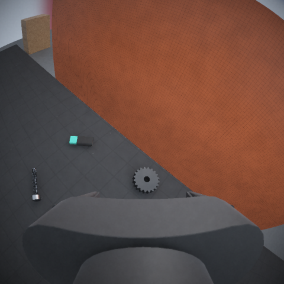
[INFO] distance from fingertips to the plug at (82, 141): 0.22 metres
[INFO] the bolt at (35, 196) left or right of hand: Left
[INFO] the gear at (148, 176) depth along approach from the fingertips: 0.15 metres
